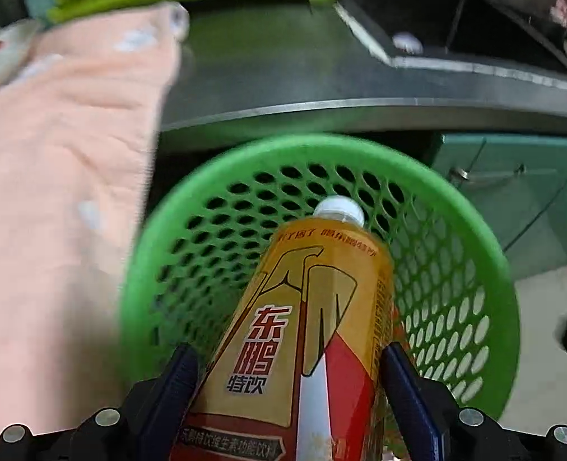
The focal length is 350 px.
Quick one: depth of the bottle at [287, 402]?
0.084 m
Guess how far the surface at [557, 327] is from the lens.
0.856 m
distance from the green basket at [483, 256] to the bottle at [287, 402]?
0.207 m
